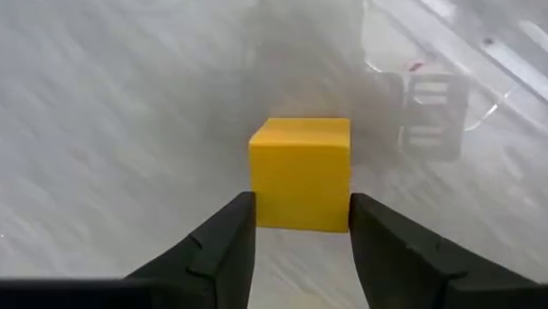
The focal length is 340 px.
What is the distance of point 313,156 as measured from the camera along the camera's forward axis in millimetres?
102

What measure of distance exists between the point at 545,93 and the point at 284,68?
0.301 ft

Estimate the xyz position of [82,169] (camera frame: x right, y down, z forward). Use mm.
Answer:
(-85, 7, 152)

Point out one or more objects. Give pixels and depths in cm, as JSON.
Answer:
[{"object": "yellow block", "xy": [300, 173], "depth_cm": 10.4}]

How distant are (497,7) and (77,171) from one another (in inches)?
6.91

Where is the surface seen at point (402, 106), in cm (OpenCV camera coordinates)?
(4.7, -1.8, 12.7)

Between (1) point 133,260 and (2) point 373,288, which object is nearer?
(2) point 373,288

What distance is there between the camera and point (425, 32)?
0.118 metres

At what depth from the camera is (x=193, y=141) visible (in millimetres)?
141

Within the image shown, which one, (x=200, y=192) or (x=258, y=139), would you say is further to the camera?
(x=200, y=192)

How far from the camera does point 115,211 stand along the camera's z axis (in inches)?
6.21

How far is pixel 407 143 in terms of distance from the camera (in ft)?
0.431

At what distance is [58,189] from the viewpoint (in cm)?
15.7

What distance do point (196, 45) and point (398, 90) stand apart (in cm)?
7.6

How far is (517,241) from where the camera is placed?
13.9 centimetres

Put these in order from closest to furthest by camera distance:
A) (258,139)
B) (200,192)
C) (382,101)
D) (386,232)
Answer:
(386,232) → (258,139) → (382,101) → (200,192)

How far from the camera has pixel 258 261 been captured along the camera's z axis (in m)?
0.157
